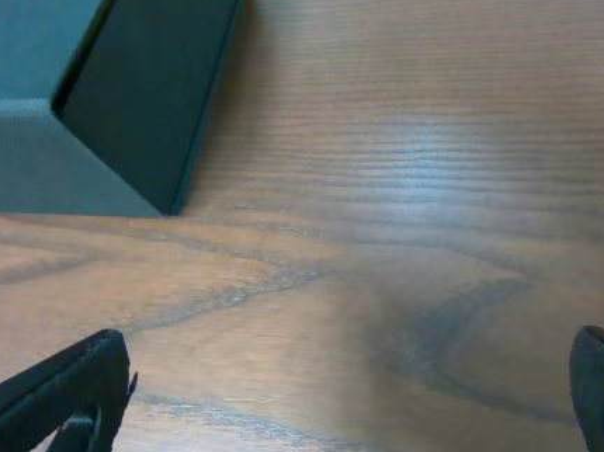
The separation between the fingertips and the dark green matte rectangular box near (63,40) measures 14.4 cm.
